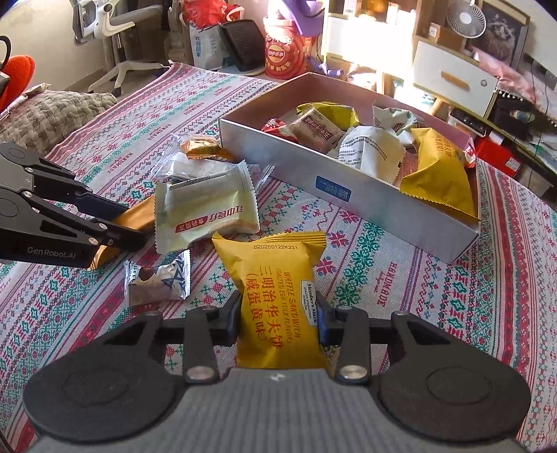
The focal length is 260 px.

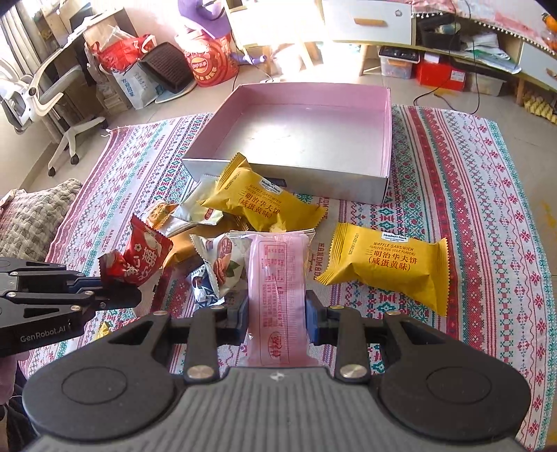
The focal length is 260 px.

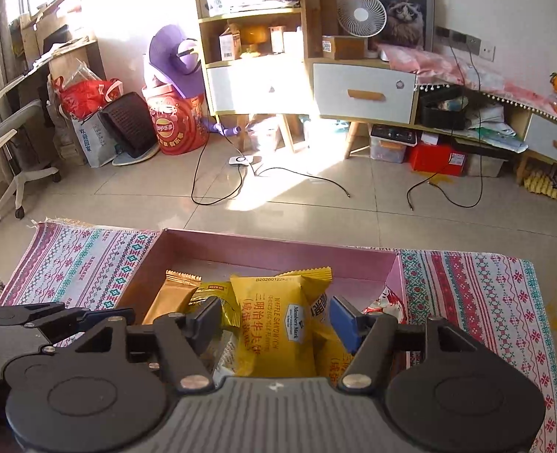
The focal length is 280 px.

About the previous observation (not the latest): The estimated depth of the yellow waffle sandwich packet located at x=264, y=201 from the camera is 9.4 inches.
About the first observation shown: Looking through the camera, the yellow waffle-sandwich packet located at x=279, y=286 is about 4.5 inches away.
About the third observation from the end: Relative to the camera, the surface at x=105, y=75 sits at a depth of 48.1 inches.
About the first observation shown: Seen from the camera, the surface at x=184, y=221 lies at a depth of 7.7 inches.
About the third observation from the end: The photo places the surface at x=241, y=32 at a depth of 43.0 inches.
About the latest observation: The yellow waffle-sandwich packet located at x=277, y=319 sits 5.8 inches from the camera.
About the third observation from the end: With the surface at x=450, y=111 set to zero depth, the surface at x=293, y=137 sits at -24.4 inches.
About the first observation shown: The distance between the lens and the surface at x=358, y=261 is 7.6 inches.
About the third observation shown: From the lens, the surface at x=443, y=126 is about 33.4 inches away.
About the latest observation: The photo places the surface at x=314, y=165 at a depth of 41.8 inches.
